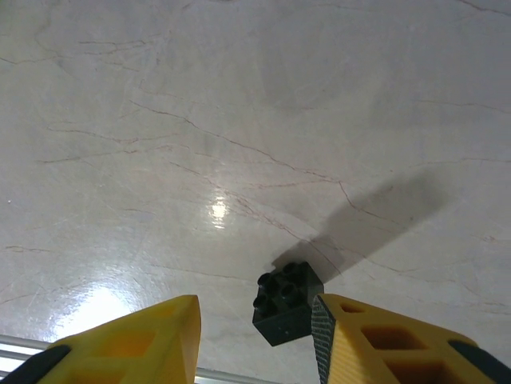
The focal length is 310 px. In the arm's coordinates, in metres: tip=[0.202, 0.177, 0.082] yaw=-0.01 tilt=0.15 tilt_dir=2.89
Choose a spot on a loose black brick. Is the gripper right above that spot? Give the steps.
Loose black brick: pixel (286, 302)
Spot straight below the gripper: (276, 203)
Error right in the picture ≈ 0.007 m
Error up in the picture ≈ -0.042 m
Picture right, in the arm's axes = (cos(yaw), sin(yaw)) = (cos(-0.01), sin(-0.01)) = (1.000, -0.010)
Picture up, in the arm's axes = (-sin(yaw), cos(yaw)) = (0.010, 1.000)
Move = error right · picture right + error up · picture up = 0.007 · (1.000, -0.010) + (-0.042) · (0.010, 1.000) = (0.007, -0.042) m
Target = tip + move = (0.202, 0.177) + (0.007, -0.042) = (0.209, 0.135) m
Distance to move = √(0.007² + (-0.042)²) = 0.043 m
Lined up (within 0.02 m)? 0.043 ≥ 0.02, so no
